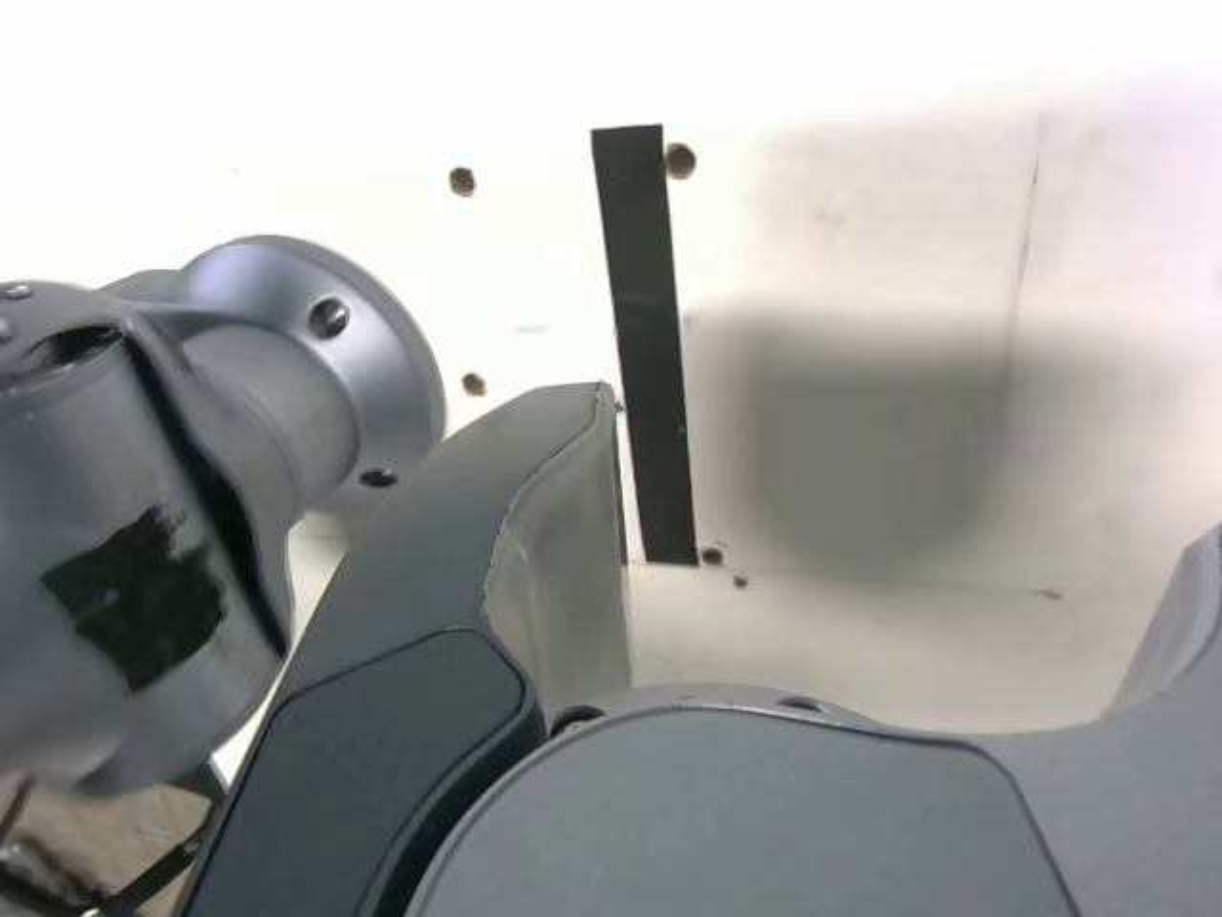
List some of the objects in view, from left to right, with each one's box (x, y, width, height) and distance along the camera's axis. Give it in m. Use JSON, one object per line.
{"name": "black tape strip", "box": [42, 508, 181, 184], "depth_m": 0.175}
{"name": "black tape strip", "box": [592, 126, 105, 439], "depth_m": 0.206}

